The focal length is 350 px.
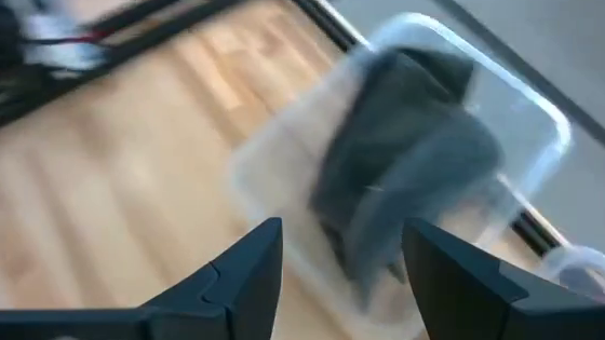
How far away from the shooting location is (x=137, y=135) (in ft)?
1.45

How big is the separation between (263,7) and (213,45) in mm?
99

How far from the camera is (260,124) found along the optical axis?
45.1 centimetres

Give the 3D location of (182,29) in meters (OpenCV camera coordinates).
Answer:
(-0.169, -0.198, 0.504)

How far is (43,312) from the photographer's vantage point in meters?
0.04

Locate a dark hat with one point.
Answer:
[405,146]

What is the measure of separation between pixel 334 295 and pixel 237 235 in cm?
12.6

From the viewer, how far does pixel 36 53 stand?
1.429 ft

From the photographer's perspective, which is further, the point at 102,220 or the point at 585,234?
the point at 585,234

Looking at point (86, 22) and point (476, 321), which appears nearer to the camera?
point (476, 321)

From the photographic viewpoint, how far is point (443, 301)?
8.1cm

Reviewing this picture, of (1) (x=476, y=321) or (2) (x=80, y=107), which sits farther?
(2) (x=80, y=107)

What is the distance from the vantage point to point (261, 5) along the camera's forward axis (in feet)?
1.73

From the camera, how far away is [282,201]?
413mm

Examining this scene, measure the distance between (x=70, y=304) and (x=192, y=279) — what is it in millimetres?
391

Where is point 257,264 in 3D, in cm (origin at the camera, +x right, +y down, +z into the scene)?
(-0.9, 2.0, 7.4)

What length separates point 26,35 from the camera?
428 millimetres

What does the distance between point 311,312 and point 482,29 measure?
1430mm
